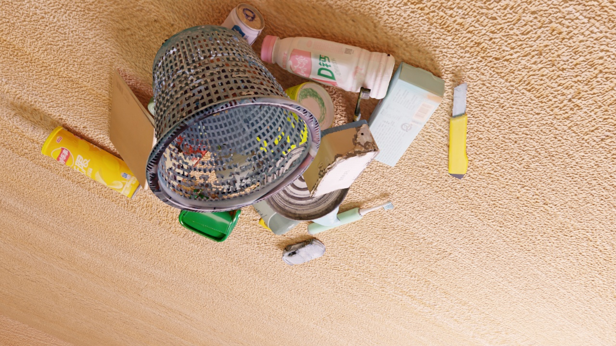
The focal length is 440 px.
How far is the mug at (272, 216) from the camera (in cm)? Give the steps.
Edges: (253, 204), (292, 228)
Real size across the line of sight ≈ 9.4 cm
Size in the image = √((292 - 253)² + (228 - 204)²) = 46 px
Distance from the camera = focal length × real size / size in the image = 440 × 9.4 / 46 = 89.9 cm
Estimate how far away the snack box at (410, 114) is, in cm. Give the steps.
Edges: (427, 71), (376, 160)
Real size across the line of sight ≈ 16.7 cm
Size in the image = √((427 - 376)² + (160 - 71)²) = 103 px
Distance from the camera = focal length × real size / size in the image = 440 × 16.7 / 103 = 71.3 cm
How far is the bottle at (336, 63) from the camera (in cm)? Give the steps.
Edges: (262, 43), (391, 78)
Real size across the line of sight ≈ 20.0 cm
Size in the image = √((391 - 262)² + (78 - 43)²) = 134 px
Distance from the camera = focal length × real size / size in the image = 440 × 20.0 / 134 = 65.7 cm
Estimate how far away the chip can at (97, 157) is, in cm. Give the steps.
Edges: (46, 139), (140, 186)
Real size across the line of sight ≈ 23.7 cm
Size in the image = √((140 - 46)² + (186 - 139)²) = 105 px
Distance from the camera = focal length × real size / size in the image = 440 × 23.7 / 105 = 99.3 cm
